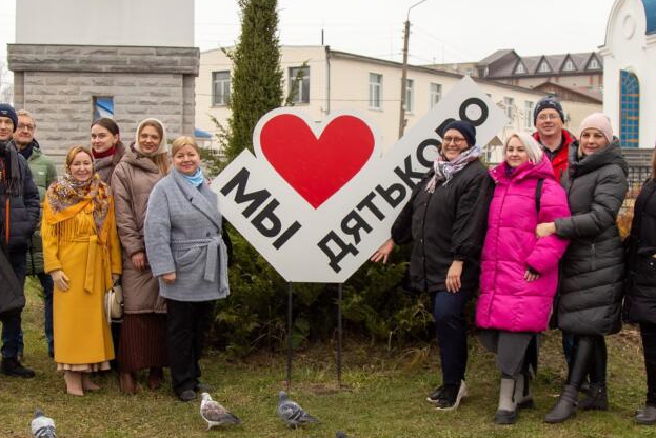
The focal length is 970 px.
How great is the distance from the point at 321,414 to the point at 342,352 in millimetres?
1540

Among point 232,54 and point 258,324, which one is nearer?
point 258,324

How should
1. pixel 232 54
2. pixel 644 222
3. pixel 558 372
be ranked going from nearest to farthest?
pixel 644 222 → pixel 558 372 → pixel 232 54

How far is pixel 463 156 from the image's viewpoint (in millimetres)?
6282

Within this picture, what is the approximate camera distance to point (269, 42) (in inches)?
357

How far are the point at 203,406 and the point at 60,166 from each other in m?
8.81

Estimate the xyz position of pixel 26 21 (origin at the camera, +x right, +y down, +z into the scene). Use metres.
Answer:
(-4.16, -2.73, 13.13)

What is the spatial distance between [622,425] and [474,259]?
1.35 metres

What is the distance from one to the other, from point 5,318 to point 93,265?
0.86 meters

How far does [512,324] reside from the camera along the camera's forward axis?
5.96 meters

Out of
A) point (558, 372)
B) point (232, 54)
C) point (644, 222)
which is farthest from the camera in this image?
point (232, 54)

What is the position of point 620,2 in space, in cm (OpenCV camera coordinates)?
(1077, -798, 3606)

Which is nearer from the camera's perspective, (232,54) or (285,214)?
(285,214)

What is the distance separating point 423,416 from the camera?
6267mm

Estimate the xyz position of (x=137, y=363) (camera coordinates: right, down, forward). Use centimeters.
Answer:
(-134, 102, 675)

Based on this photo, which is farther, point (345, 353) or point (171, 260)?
point (345, 353)

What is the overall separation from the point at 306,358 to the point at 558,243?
104 inches

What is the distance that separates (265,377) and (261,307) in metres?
0.65

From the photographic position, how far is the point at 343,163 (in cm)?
703

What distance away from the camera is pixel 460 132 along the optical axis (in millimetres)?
6295

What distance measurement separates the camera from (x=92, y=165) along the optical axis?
6.85m

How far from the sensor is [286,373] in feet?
24.2

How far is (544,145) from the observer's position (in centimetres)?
650
